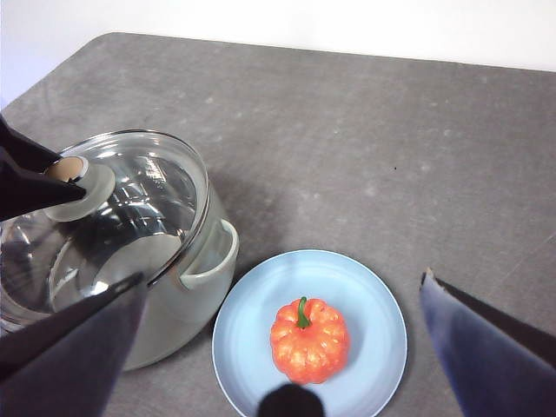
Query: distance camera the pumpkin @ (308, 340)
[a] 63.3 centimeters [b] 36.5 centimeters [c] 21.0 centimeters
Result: b
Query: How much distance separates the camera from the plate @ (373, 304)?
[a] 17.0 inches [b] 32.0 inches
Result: a
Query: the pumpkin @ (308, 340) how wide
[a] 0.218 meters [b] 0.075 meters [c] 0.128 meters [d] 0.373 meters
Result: b
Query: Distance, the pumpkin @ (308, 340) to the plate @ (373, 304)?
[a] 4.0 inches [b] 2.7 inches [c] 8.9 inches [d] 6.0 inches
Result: a
